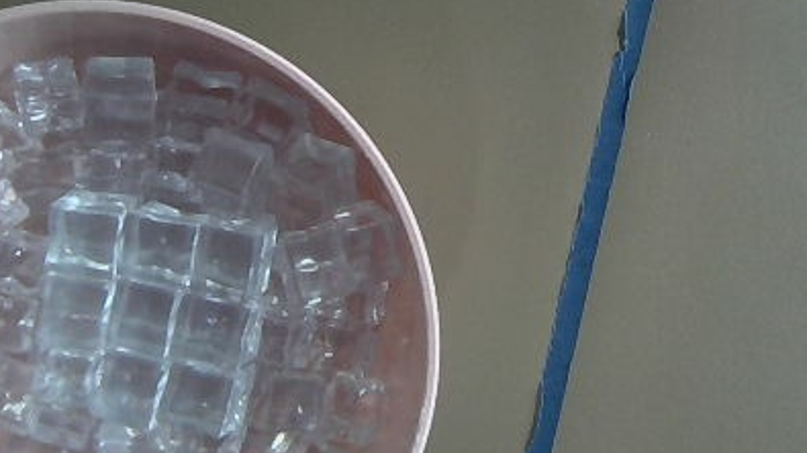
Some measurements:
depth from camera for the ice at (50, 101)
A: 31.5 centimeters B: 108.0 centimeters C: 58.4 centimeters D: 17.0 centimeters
A
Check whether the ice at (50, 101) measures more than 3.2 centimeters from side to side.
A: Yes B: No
B
